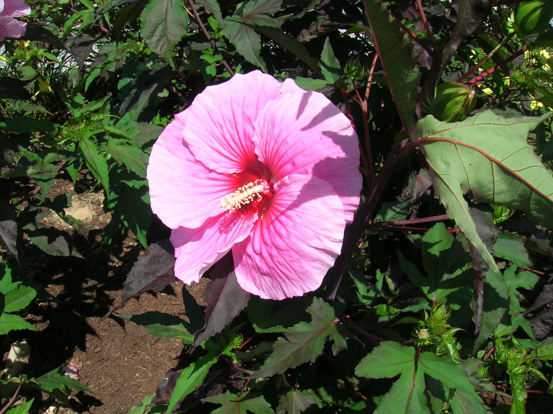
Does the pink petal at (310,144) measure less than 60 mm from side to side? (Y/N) N
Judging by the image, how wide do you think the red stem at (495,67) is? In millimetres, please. 4 mm
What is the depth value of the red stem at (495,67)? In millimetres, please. 379 mm
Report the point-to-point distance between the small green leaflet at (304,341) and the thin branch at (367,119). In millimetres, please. 206 mm
